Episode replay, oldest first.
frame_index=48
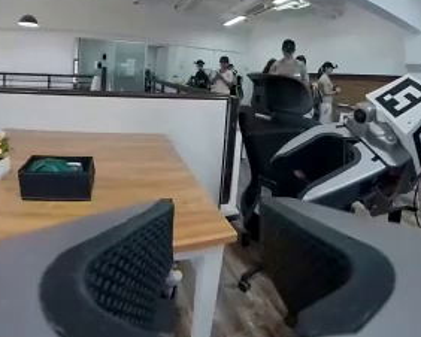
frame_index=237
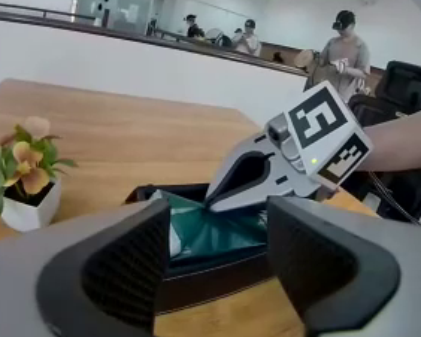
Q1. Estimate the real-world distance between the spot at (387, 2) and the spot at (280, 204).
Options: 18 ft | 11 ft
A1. 18 ft

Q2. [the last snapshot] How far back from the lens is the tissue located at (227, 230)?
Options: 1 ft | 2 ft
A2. 1 ft

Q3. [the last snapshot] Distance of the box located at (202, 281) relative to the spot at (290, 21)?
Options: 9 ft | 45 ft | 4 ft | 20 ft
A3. 20 ft

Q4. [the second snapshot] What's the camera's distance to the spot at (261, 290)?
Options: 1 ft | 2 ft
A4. 1 ft

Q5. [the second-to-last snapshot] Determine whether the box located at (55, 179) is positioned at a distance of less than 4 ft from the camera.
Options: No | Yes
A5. Yes

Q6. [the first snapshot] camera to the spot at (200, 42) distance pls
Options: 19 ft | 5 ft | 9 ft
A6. 19 ft

